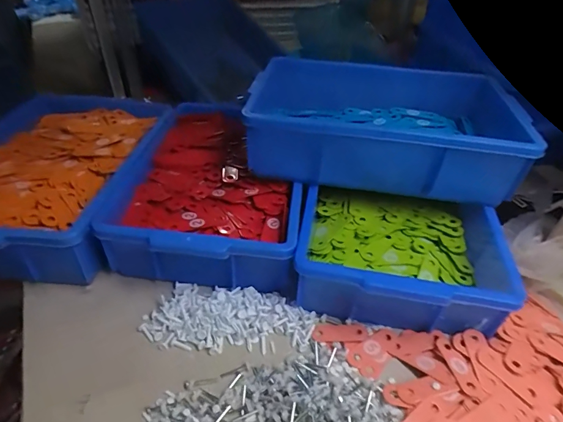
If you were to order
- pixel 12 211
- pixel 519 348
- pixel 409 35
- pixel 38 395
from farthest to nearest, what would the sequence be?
pixel 409 35 → pixel 12 211 → pixel 519 348 → pixel 38 395

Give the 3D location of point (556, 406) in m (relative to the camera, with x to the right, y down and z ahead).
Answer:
(0.279, 0.199, 0.382)

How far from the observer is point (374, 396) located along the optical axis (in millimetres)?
389

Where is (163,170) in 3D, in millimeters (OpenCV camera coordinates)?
(-170, -58, 540)

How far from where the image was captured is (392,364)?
42.1 centimetres

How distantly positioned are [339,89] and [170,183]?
0.998 feet

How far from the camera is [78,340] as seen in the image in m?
0.419

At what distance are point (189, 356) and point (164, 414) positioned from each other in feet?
0.217

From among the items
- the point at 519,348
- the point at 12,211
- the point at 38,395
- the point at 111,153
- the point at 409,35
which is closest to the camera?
the point at 38,395

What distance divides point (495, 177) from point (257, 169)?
0.983 feet

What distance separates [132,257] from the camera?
45.9 cm

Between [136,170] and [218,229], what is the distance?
14.7cm

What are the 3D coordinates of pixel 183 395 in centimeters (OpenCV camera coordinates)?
(-10.0, 18.8, 38.4)

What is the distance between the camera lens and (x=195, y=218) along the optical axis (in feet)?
1.646

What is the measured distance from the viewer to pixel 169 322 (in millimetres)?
443

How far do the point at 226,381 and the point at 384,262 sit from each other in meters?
0.248

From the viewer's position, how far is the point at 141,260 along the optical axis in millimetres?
464

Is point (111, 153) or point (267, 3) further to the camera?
point (267, 3)

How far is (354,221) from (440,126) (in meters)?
0.233

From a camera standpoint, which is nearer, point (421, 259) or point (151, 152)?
point (421, 259)

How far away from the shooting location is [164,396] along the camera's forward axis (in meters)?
0.385

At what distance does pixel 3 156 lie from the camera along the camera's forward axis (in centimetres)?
54.0

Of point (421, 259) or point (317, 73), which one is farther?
point (317, 73)
